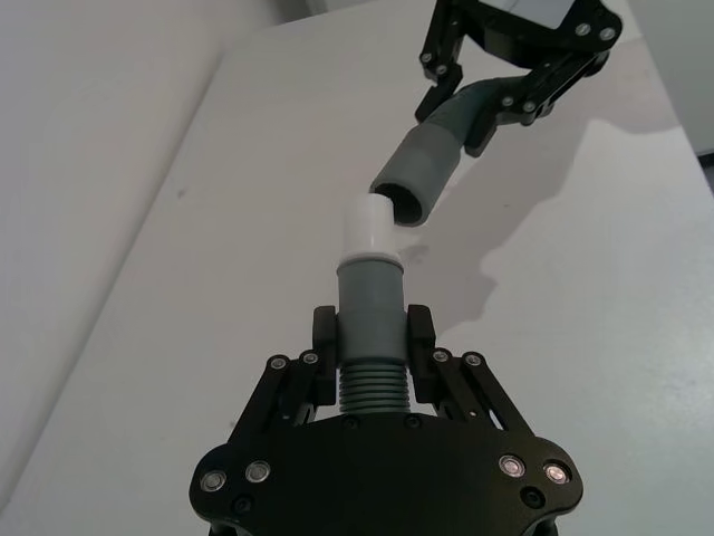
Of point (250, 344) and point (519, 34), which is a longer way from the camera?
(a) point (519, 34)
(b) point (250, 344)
b
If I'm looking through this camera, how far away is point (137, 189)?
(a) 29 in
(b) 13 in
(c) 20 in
c
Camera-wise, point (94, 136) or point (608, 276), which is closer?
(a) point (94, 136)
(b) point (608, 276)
b
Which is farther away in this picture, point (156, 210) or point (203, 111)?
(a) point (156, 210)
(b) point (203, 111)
b
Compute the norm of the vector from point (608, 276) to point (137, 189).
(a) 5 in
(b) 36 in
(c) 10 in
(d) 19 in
d
